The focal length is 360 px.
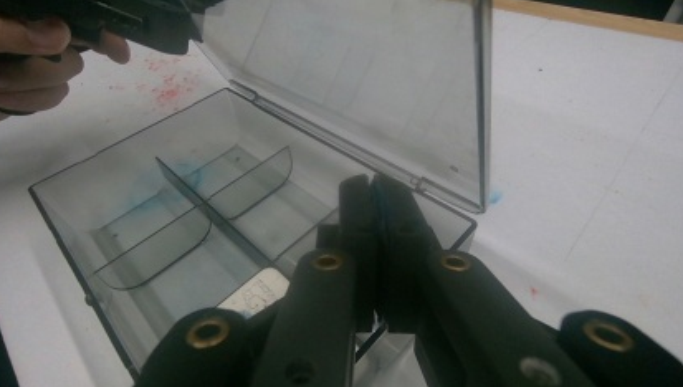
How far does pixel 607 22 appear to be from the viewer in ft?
1.240

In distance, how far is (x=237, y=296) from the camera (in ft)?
0.472

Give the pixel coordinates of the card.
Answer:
(260,293)

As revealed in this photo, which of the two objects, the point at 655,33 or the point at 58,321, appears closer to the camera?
the point at 58,321

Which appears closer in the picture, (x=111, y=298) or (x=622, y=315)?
(x=622, y=315)

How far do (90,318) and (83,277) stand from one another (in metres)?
0.052

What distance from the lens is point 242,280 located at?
0.181m

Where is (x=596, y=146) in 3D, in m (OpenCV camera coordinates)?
(0.164, -0.030, 0.230)

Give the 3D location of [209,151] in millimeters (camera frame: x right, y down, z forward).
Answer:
(-92, -30, 251)

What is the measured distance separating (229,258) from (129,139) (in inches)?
3.50

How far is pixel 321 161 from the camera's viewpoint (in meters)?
0.203

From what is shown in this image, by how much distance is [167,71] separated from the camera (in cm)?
36.0

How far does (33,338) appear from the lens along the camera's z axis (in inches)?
6.73

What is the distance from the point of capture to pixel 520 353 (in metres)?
0.048

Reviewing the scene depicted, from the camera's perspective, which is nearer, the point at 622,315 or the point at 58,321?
the point at 622,315

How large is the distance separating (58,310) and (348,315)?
0.194 metres

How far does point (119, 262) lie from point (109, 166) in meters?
0.064

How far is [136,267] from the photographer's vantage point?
178 millimetres
